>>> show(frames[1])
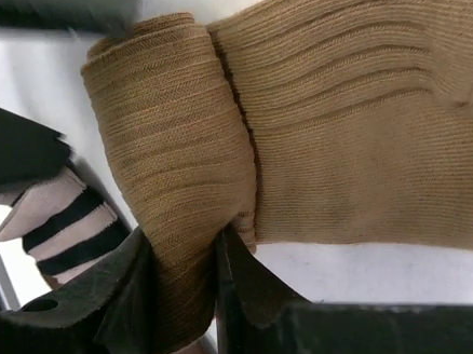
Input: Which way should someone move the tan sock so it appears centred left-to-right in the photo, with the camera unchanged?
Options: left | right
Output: left
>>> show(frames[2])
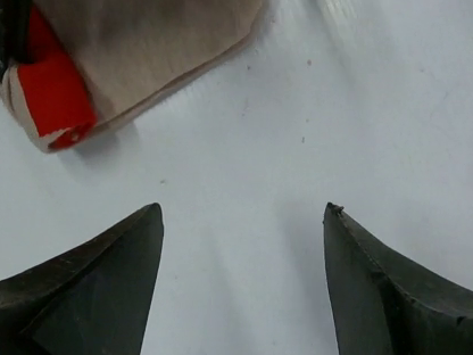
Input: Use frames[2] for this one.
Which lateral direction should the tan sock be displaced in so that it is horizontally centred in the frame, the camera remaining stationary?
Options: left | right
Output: right
